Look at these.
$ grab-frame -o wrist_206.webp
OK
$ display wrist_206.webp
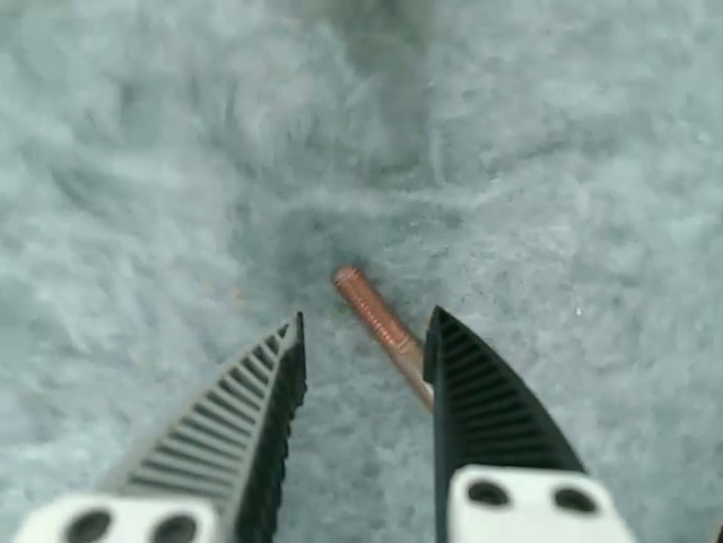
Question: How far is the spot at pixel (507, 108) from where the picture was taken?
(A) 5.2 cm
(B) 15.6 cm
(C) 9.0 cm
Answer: B

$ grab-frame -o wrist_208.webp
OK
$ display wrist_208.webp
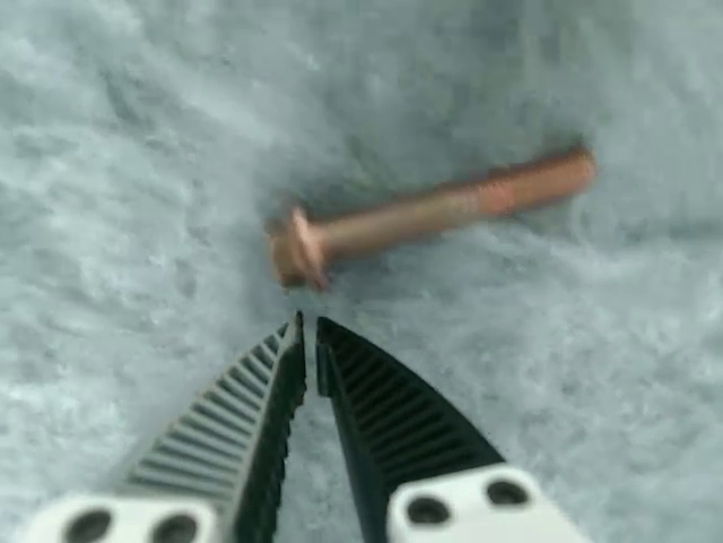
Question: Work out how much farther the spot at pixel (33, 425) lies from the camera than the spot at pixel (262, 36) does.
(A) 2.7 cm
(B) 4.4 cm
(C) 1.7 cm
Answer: A

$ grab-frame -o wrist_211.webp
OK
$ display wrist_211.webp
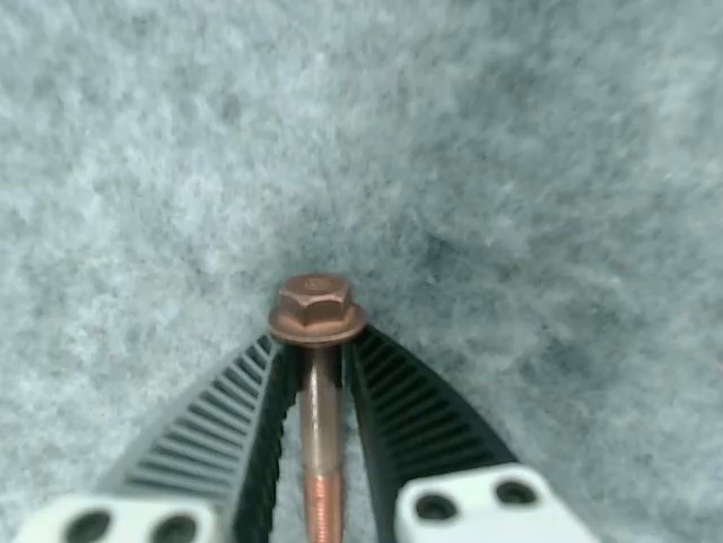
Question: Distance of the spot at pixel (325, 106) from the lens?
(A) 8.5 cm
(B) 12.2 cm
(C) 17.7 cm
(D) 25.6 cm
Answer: B

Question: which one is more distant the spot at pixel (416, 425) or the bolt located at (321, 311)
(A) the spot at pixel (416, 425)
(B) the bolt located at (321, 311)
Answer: B

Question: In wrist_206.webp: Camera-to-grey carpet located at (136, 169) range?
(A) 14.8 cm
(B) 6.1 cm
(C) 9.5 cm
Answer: A

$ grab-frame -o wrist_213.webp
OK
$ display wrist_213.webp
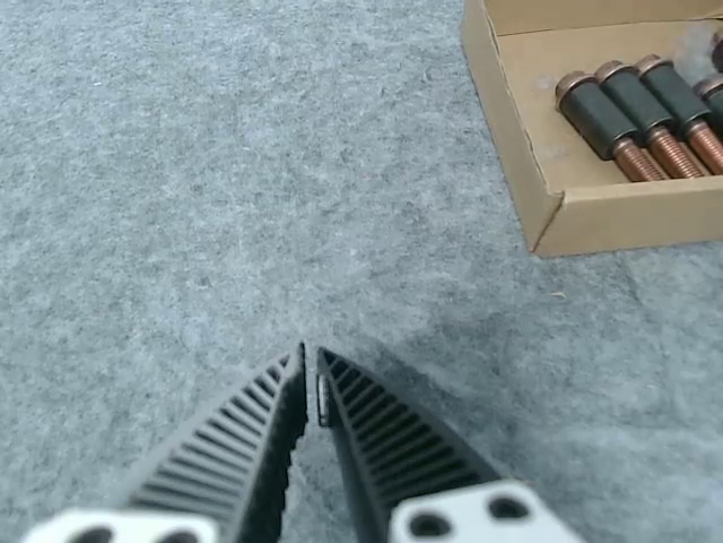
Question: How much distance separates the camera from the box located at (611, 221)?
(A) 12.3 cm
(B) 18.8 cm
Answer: B

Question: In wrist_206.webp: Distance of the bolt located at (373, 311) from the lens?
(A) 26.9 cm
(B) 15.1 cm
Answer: B

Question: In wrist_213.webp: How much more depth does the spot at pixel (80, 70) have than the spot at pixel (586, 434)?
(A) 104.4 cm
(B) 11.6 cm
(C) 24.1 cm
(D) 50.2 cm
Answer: B

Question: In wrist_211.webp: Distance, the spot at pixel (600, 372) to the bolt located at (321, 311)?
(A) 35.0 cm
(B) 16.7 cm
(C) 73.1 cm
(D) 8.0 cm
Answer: D

